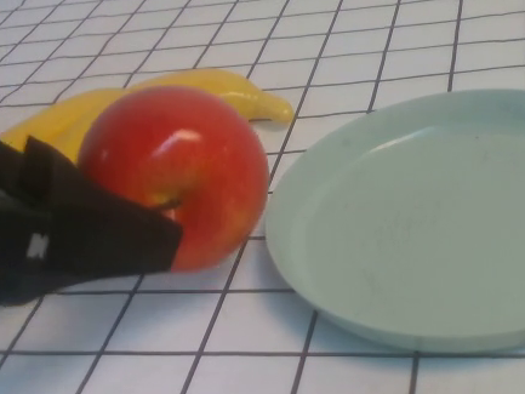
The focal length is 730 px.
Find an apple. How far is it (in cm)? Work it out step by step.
Position in the image: (170, 149)
Edge pixels: (121, 98), (246, 236)
Span in the image = √((246 − 121)² + (236 − 98)²) = 186 px
Real span ≈ 8.1 cm
Depth = focal length × real span ÷ span in the image = 730 × 8.1 ÷ 186 = 31.8 cm
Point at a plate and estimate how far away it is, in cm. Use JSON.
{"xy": [469, 220], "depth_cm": 36.3}
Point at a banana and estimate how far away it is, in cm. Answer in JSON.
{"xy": [62, 125], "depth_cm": 42.9}
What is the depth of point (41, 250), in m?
0.246
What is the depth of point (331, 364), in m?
0.313
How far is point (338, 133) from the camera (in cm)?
41.2
